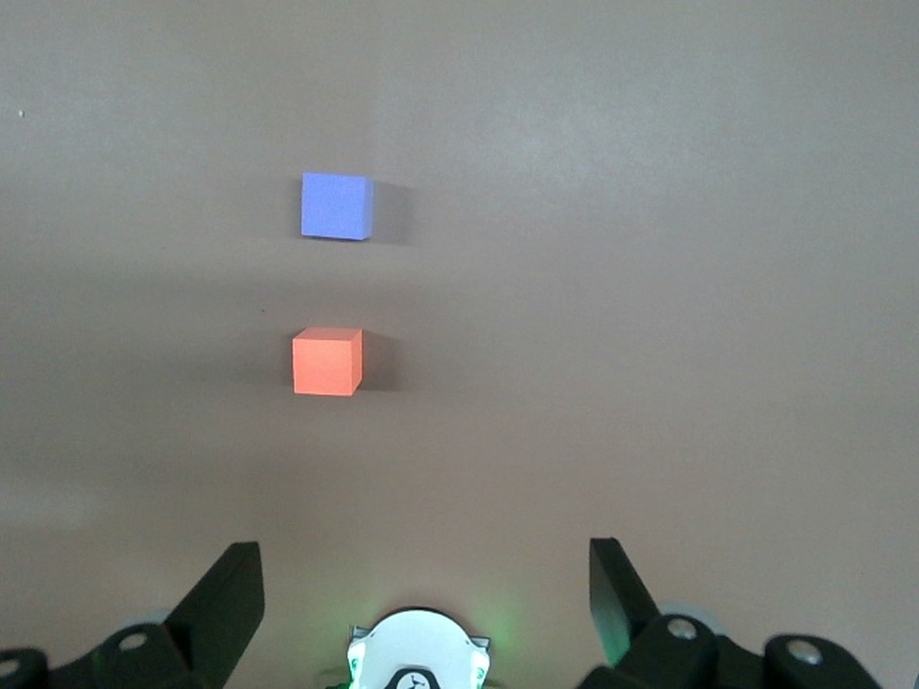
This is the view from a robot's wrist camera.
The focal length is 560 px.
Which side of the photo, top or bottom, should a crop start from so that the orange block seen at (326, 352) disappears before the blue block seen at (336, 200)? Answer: bottom
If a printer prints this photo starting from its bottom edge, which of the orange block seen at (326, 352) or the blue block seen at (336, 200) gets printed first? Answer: the orange block
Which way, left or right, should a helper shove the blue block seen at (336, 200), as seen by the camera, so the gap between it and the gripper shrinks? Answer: right
